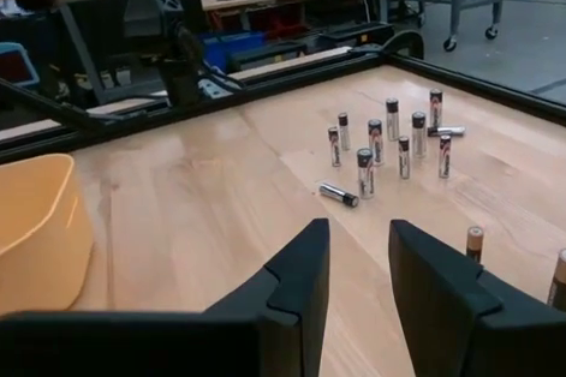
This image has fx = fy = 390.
Q: How far does the silver battery at 392,103 sit to either side of the jaws? Roughly is fine.
A: right: 0.07 m
Q: If the hand keeps moving straight where it points, how far until the fingertips are level with the yellow tray at 13,220? Roughly is fine.
A: 0.22 m
Q: By how much, and which way, is the yellow tray at 13,220 off to the side of the gripper? Roughly is fine.
A: left: 0.30 m
